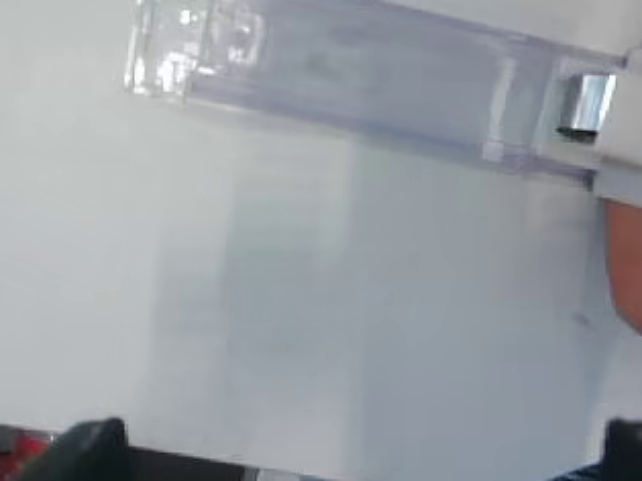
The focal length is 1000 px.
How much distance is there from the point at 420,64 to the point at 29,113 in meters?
0.10

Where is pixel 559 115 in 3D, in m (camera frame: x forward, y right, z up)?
(0.253, 0.061, 0.032)

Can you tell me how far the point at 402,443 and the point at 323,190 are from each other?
76 mm

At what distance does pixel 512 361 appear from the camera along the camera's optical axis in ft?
0.92

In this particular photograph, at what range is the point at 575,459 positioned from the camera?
28.8 centimetres

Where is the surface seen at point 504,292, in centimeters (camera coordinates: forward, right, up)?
(27.6, 5.1, -1.4)

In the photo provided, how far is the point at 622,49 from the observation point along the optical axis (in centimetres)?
26.7

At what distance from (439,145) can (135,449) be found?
120 mm

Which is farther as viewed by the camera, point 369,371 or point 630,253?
point 369,371

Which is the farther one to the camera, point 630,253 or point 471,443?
point 471,443

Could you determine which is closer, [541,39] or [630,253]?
[630,253]

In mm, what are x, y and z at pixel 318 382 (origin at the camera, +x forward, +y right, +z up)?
(276, -1, -39)

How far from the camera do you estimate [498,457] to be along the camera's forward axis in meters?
0.28

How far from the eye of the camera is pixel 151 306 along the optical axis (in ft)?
0.88

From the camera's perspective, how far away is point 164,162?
0.26 m

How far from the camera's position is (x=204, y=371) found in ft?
0.90

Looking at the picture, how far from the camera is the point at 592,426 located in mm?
286

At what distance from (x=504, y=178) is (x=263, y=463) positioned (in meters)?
0.10

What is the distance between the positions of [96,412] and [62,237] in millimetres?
49

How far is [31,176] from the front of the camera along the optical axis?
0.851ft

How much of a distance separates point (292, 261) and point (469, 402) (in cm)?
6.5
